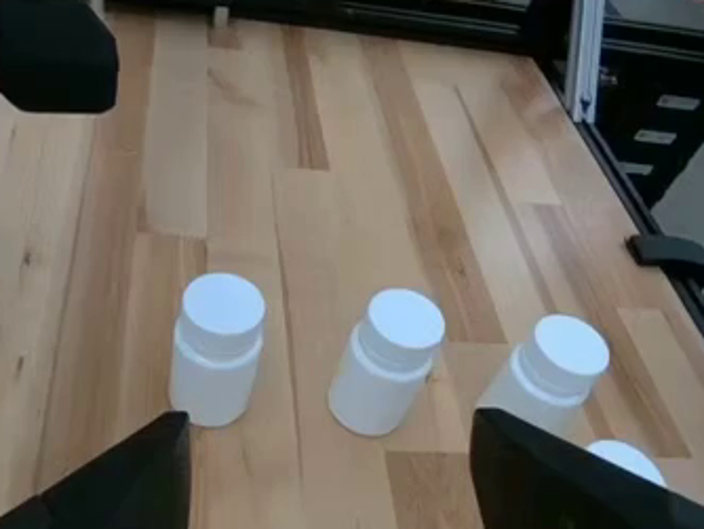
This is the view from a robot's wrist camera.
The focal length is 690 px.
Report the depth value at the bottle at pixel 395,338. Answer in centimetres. 29.6 centimetres
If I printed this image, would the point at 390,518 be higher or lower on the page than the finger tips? Lower
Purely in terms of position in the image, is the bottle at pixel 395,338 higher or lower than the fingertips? Higher
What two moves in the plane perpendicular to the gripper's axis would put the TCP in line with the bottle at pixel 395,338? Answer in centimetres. Right 4.0 centimetres; down 5.2 centimetres
